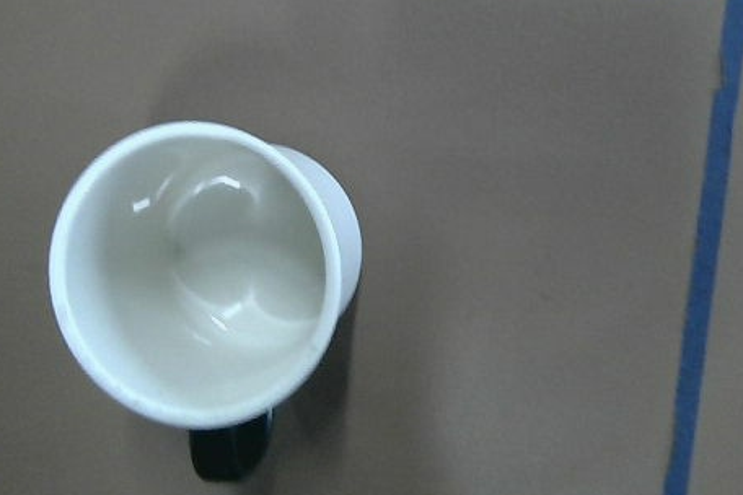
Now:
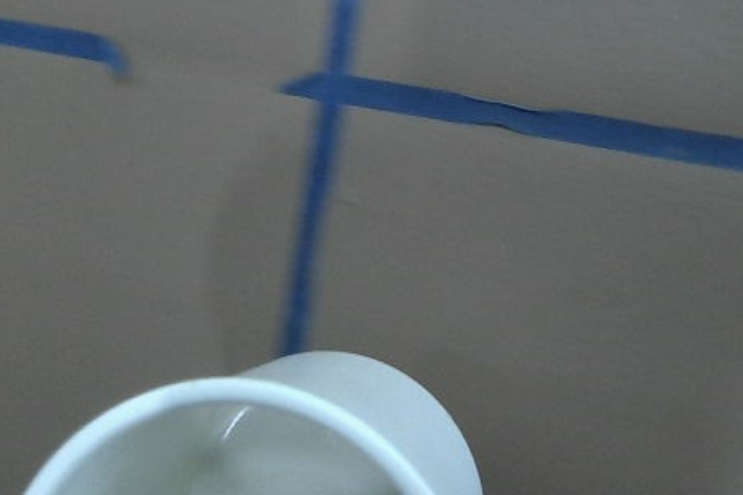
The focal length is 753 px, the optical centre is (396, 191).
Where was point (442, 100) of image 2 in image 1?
out of view
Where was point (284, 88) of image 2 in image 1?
out of view
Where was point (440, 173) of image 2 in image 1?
out of view
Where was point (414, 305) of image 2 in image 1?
out of view
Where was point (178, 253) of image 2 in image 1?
out of view
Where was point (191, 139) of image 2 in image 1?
out of view
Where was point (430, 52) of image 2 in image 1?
out of view
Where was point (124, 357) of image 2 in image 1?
out of view
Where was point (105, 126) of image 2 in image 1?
out of view
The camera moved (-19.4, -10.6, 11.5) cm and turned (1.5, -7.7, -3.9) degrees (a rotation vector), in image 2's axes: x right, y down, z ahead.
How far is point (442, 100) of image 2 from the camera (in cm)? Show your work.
Match in image 1: out of view, so can't triangulate
Estimated depth ≈ 25.6 cm
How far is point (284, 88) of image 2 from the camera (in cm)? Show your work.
Match in image 1: out of view, so can't triangulate
Estimated depth ≈ 26.8 cm
